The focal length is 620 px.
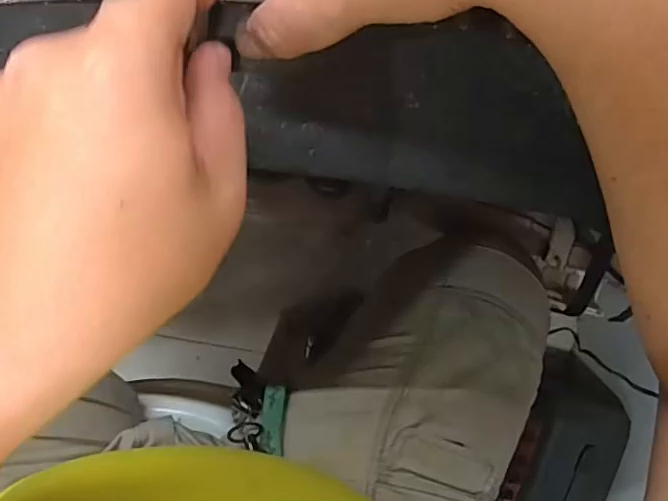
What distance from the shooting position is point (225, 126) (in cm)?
19.3

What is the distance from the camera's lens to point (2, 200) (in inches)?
6.14

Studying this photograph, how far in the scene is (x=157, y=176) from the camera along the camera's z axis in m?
0.156

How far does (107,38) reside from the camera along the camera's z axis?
0.147 meters

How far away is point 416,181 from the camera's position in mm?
259

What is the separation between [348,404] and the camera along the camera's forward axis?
0.486m

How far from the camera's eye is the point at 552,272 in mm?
678

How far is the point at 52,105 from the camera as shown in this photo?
14.7cm
